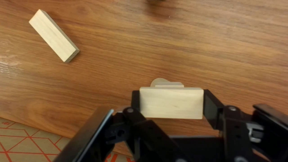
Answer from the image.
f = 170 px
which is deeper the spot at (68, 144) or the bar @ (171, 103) Farther: the bar @ (171, 103)
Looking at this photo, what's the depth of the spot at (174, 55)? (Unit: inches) The depth is 10.5 inches.
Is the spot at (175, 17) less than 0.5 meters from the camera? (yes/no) yes
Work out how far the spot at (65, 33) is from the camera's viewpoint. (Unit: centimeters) That's 28.6 centimeters.
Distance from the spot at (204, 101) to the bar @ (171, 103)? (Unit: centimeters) 3.1 centimeters
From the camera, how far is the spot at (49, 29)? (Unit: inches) 10.6 inches from the camera.
